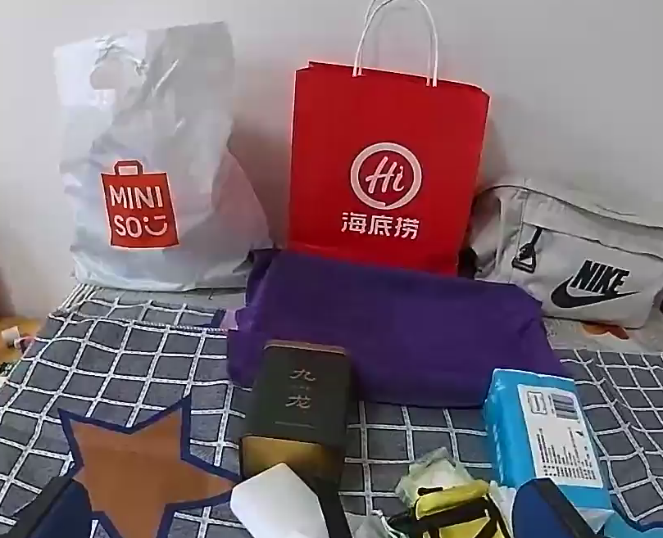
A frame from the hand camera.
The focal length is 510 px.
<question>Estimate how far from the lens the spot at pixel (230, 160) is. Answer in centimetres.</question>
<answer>around 55.4 cm</answer>
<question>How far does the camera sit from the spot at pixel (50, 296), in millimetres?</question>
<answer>around 806 mm</answer>
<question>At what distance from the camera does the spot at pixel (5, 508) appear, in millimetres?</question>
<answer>around 303 mm</answer>
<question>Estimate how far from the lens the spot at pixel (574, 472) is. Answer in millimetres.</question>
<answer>around 348 mm</answer>
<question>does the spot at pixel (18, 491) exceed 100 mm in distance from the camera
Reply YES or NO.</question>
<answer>YES</answer>
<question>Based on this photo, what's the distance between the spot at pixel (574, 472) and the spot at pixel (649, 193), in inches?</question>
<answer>around 23.5 in</answer>
